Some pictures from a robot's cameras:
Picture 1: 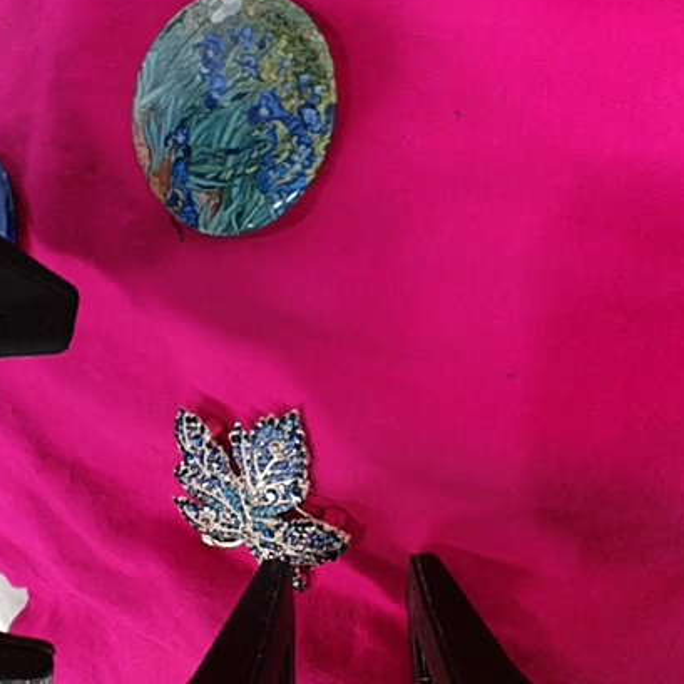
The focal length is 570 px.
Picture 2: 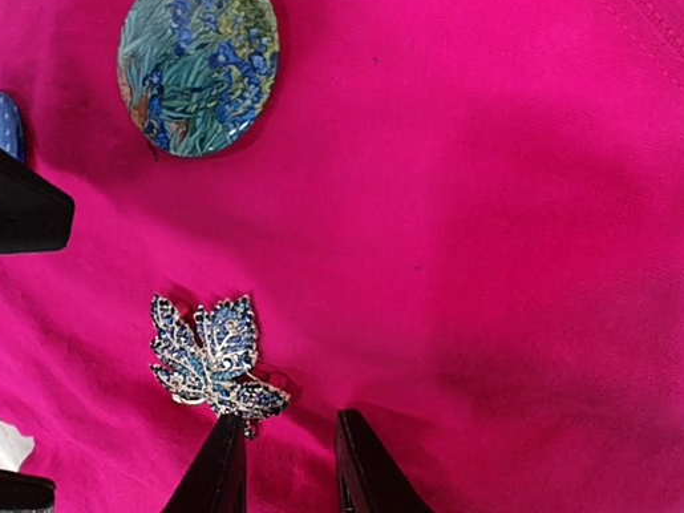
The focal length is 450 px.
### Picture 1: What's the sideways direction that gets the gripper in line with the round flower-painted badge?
left

